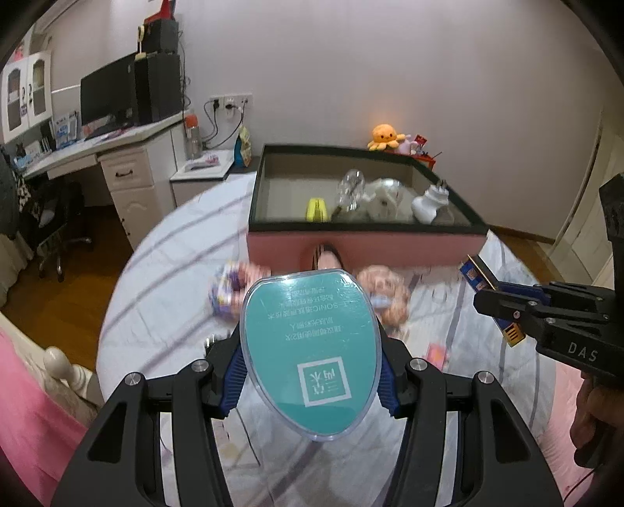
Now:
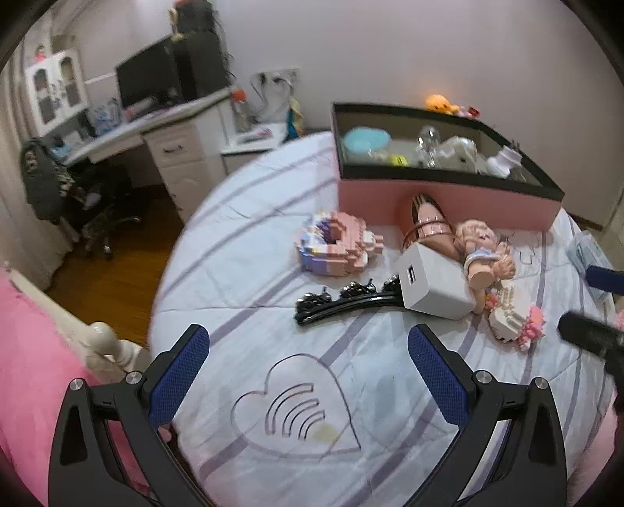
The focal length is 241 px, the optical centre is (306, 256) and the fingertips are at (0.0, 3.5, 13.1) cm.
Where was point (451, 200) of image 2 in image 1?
[357, 247]
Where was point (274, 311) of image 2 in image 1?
[189, 349]
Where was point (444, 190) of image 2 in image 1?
[350, 238]
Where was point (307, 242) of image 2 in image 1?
[216, 291]
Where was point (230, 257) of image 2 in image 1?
[157, 300]
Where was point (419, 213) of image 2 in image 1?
[318, 263]
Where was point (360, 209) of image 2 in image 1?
[269, 258]
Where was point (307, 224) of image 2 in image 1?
[218, 273]
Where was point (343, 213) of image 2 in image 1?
[251, 263]
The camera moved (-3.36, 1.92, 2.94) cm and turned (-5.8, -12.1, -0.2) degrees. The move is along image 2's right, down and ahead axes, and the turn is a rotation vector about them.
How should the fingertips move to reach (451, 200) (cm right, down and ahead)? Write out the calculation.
Match in image 1: (357, 247)
Lens distortion: too large to triangulate
Estimated depth ≈ 18.2 cm
Right of the camera ≈ 12.9 cm
Down from the camera ≈ -5.0 cm
Offset = (right, down, depth) - fingertips = (12.9, -5.0, 18.2) - (0.0, 3.5, 13.1) = (12.9, -8.5, 5.1) cm
Would closing now pinch that exact spot? no
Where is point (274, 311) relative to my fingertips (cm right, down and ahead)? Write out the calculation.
Match in image 1: (189, 349)
Lens distortion: too large to triangulate
Estimated depth ≈ 15.5 cm
Right of the camera = (x - centre x) * depth / focal length = (274 - 306) * 15.5 / 241 = -2.1 cm
Down from the camera = (y - centre y) * depth / focal length = (311 - 256) * 15.5 / 241 = 3.5 cm
Offset = (right, down, depth) - fingertips = (-2.1, 3.5, 15.5) - (0.0, 3.5, 13.1) = (-2.1, 0.0, 2.4) cm
Would closing now pinch that exact spot? no
